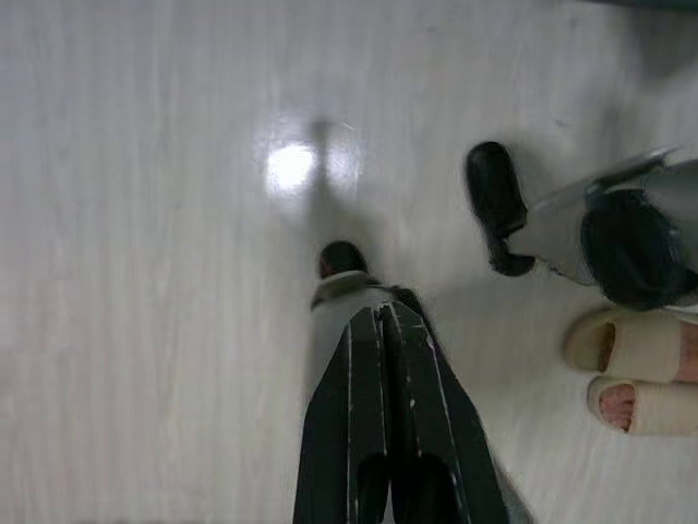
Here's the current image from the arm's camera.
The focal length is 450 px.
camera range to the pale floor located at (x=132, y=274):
63.2 centimetres
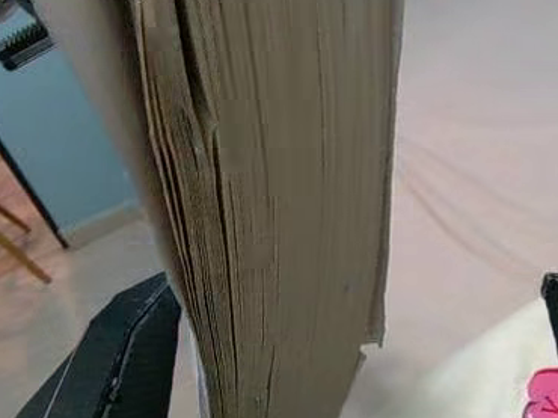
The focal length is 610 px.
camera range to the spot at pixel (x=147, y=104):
7.4 centimetres
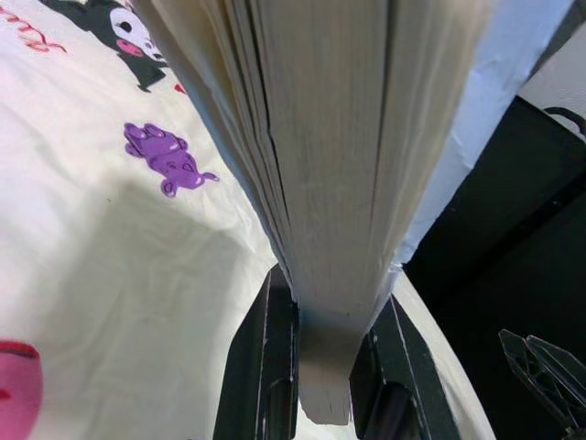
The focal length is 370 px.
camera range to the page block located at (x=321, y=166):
5.6 centimetres
